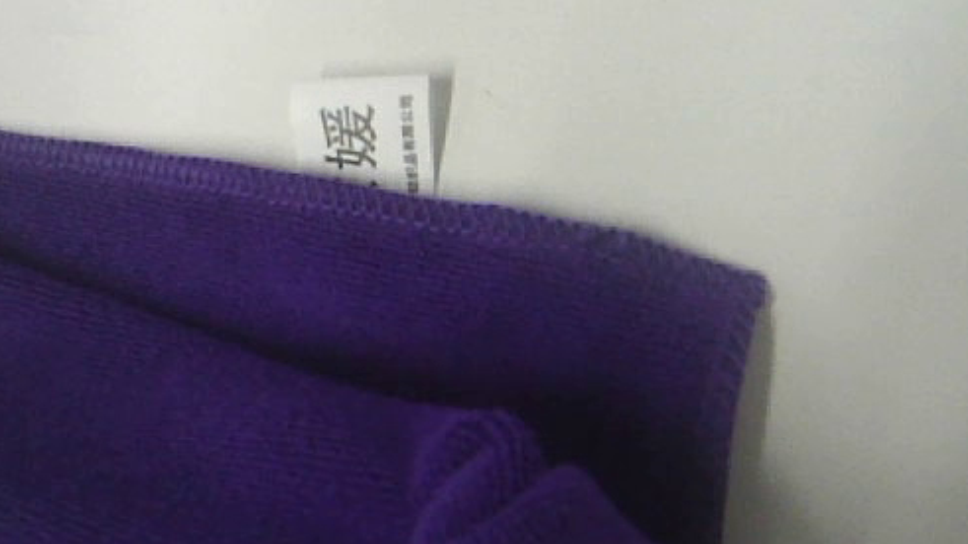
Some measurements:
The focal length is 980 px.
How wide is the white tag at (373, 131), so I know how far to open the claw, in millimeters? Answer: 16 millimeters
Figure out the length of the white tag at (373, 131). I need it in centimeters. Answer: 2.3 centimeters
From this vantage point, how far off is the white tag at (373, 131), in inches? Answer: 6.1 inches
